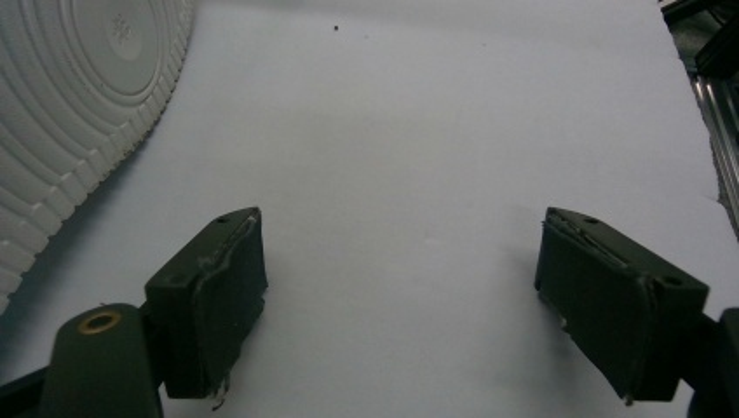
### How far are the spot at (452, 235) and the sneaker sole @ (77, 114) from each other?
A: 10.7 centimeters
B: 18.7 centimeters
A

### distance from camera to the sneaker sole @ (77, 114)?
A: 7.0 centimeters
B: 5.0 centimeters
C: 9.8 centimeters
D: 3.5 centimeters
C

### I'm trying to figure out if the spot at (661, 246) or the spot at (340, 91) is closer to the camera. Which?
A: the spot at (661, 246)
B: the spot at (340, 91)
A

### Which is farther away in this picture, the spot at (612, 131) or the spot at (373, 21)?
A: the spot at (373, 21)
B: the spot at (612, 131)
A

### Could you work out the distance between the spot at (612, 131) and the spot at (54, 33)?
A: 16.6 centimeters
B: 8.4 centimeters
A

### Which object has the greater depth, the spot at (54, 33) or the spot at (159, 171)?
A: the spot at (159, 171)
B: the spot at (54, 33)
A

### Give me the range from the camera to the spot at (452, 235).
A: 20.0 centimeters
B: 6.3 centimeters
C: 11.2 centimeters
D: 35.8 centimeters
C

